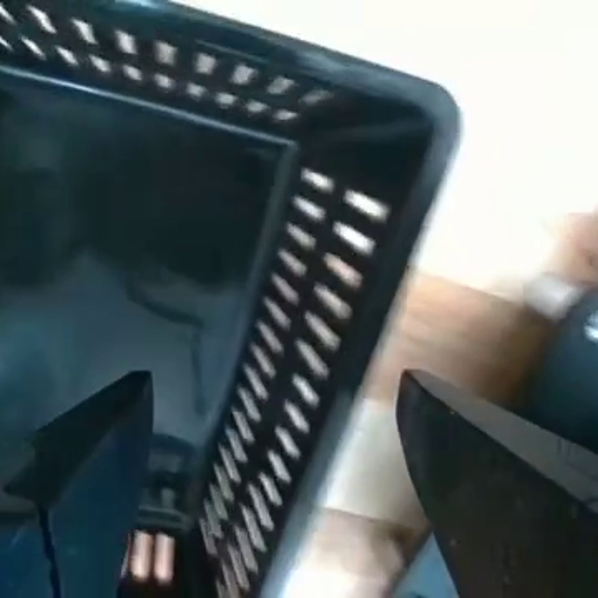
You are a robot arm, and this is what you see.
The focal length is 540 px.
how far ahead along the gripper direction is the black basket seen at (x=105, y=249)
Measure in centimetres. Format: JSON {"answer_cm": 5.1}
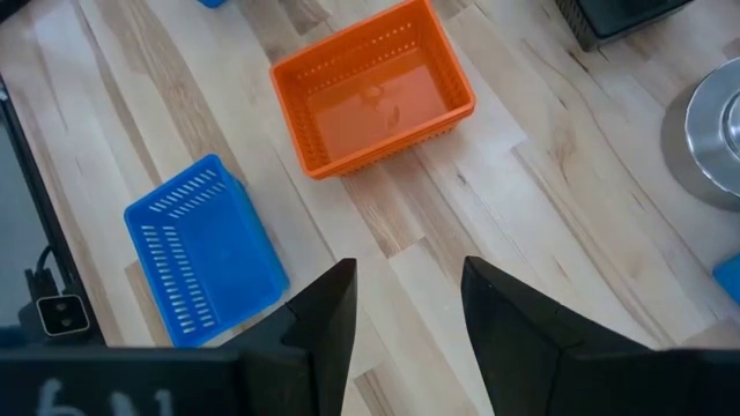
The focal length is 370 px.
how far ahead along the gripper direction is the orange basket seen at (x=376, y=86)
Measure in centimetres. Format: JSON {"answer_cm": 31.2}
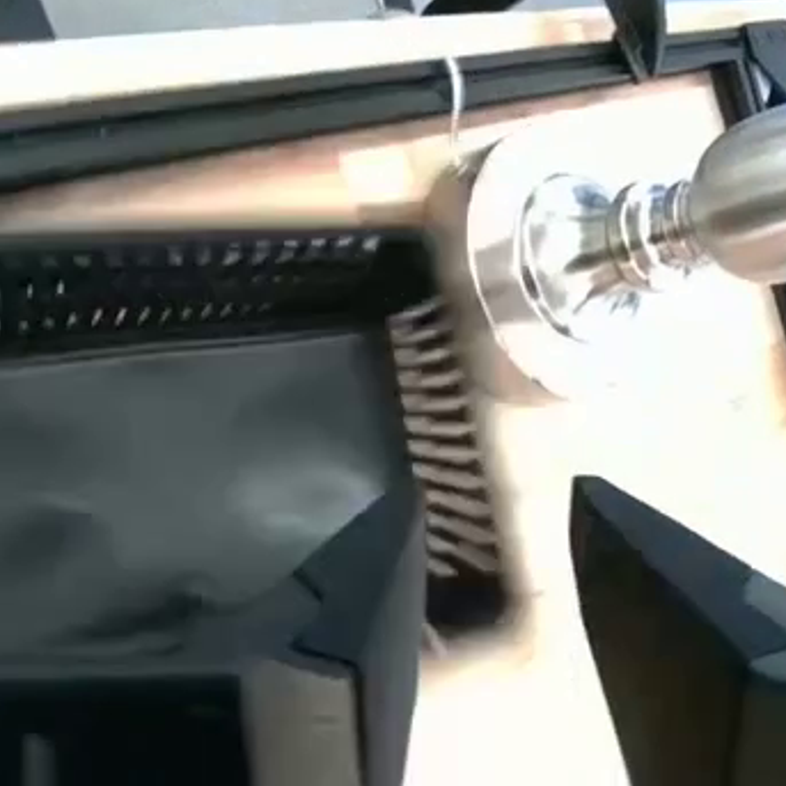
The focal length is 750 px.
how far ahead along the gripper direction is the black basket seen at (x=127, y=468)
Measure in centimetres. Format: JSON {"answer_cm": 11.6}
